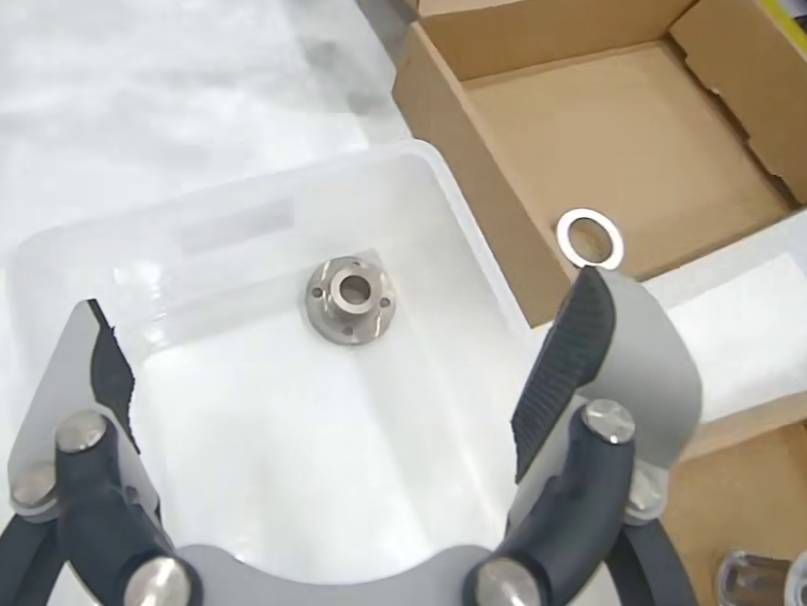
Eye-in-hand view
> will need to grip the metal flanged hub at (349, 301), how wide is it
Close to 5.6 centimeters.
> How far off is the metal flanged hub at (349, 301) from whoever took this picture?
The depth is 28.5 centimeters.
